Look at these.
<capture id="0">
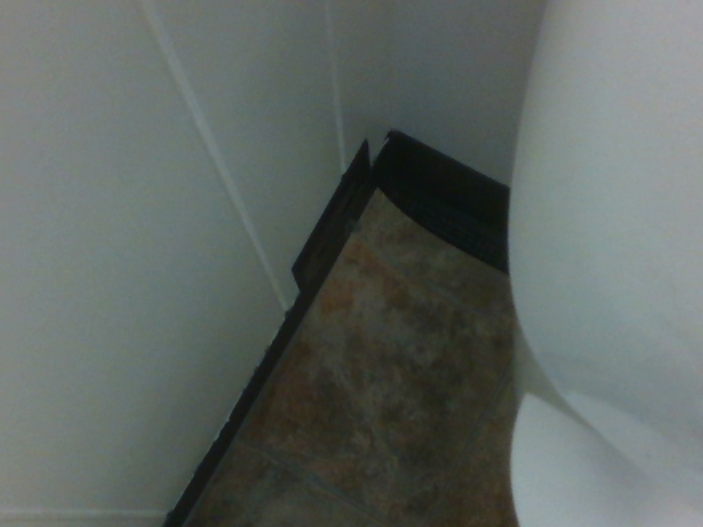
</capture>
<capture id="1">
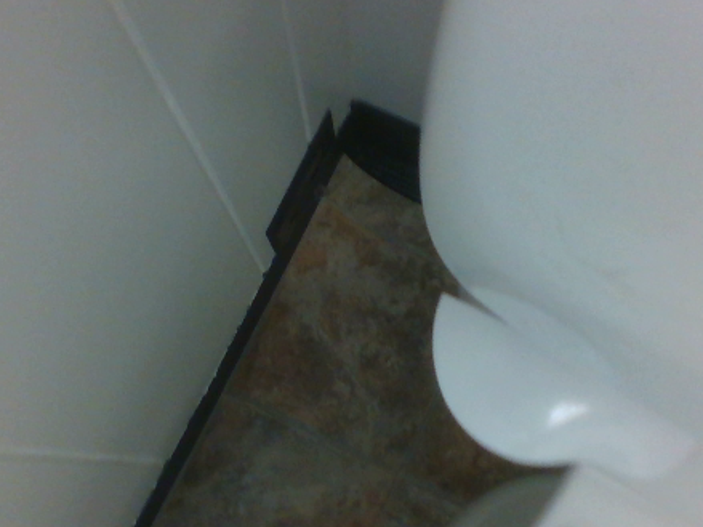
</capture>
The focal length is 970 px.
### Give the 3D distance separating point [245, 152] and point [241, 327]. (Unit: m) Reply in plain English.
Approximately 0.247 m.

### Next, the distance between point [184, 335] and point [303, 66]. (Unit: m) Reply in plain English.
Roughly 0.215 m in a straight line.

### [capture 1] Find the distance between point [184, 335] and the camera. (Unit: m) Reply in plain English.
The depth is 0.718 m.

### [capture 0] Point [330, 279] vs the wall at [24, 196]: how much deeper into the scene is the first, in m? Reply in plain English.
About 0.514 m further away.

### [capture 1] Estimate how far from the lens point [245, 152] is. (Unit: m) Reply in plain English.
The camera is 0.670 m from point [245, 152].

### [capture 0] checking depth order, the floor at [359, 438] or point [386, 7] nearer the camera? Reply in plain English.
Point [386, 7].

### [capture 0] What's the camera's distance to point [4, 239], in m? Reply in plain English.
Close to 0.325 m.

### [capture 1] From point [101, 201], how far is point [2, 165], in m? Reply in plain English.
My estimate is 0.099 m.

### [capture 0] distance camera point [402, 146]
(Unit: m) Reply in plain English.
Estimated at 0.786 m.

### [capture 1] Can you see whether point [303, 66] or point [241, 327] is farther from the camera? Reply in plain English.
Point [241, 327], by depth.

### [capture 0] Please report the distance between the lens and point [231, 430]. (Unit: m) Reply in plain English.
It's roughly 0.780 m from the lens.

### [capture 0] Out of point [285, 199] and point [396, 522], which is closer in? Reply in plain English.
Looks like point [285, 199].

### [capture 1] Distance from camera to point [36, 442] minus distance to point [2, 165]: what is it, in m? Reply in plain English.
0.165 m.

